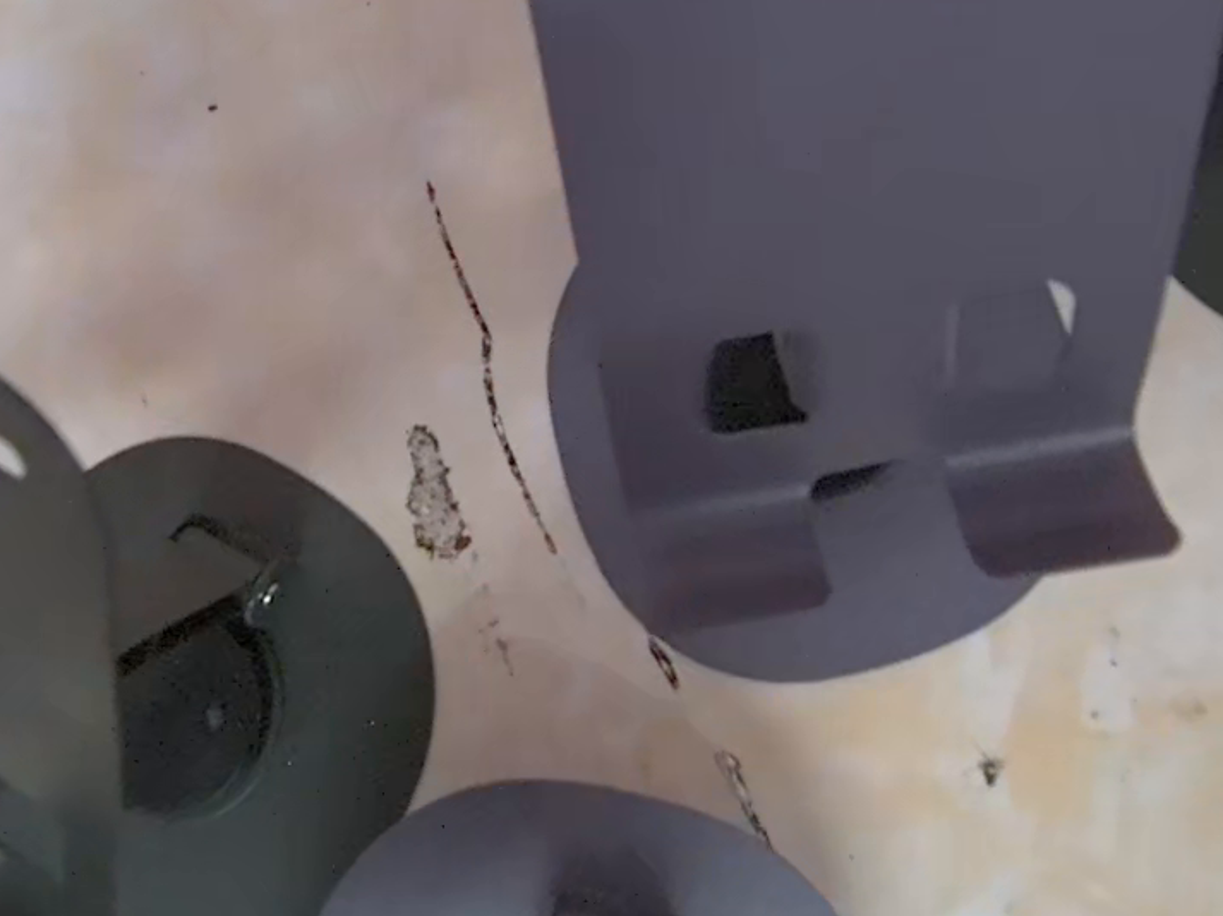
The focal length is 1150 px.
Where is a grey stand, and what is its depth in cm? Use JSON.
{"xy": [875, 54], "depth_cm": 9.9}
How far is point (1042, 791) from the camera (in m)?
0.174
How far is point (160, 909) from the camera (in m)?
0.192
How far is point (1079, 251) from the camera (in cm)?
11.5
